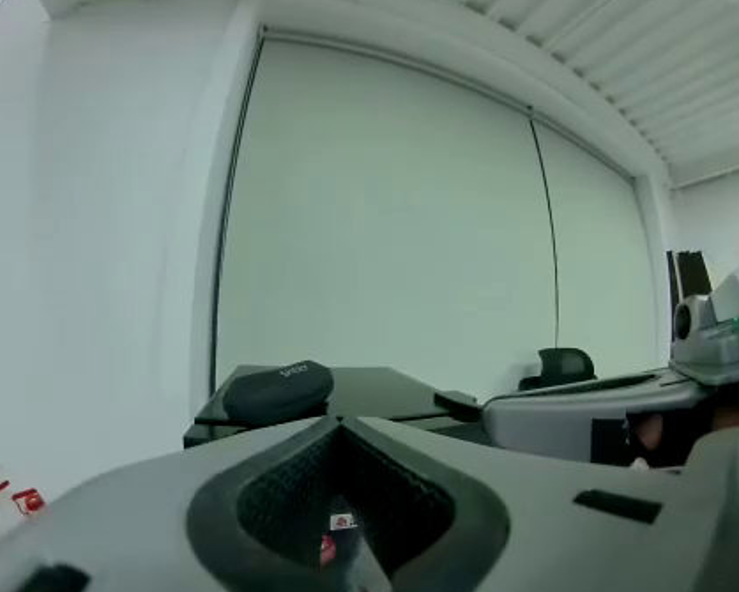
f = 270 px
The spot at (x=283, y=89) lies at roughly 1033 millimeters from the camera.
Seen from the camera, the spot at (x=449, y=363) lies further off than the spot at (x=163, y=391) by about 564 millimeters.
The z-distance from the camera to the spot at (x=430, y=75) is 1339 millimeters.
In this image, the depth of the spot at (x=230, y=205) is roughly 924 millimeters.
